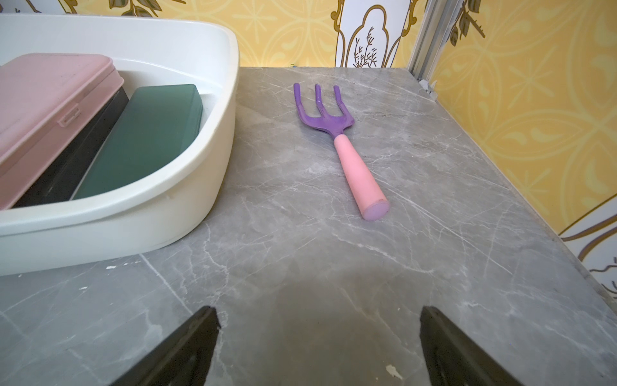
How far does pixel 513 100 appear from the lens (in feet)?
0.993

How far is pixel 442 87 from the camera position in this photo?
42.7cm

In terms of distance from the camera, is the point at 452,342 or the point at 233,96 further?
the point at 233,96

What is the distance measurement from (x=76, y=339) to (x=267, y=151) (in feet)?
0.659

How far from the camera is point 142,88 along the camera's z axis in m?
0.263

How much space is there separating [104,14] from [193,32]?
21.0cm

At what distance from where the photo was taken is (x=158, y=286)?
0.519ft

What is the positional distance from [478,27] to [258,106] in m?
0.368

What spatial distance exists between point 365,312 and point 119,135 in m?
0.266

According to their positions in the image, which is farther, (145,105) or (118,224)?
(145,105)

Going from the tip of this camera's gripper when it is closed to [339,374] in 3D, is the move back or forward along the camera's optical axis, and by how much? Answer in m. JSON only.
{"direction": "forward", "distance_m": 0.041}

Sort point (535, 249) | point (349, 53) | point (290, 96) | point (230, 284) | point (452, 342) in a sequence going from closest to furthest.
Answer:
point (452, 342), point (230, 284), point (535, 249), point (290, 96), point (349, 53)

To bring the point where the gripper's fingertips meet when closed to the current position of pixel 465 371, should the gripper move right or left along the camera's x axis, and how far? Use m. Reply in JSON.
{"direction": "right", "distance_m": 0.047}

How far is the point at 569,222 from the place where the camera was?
252 millimetres

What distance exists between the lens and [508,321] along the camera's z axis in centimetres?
16.2

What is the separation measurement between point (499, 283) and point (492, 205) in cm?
8.5

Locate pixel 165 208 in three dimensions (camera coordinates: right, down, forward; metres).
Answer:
(-0.093, 0.008, 0.135)

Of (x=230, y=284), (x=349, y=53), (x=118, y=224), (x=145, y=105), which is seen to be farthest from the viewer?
(x=349, y=53)

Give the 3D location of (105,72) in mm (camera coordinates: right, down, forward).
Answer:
(-226, -123, 236)

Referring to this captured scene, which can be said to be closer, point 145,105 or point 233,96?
point 233,96

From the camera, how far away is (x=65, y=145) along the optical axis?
18.8 cm

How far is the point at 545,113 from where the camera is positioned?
10.50 inches

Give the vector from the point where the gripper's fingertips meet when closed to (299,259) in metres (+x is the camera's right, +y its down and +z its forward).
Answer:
(-0.011, 0.000, 0.084)

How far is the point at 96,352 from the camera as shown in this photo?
0.133 metres

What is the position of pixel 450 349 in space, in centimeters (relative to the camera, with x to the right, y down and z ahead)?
(4.7, 5.0, 7.5)

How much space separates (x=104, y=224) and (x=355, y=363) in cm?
16.7

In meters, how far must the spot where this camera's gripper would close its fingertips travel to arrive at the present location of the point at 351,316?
0.074
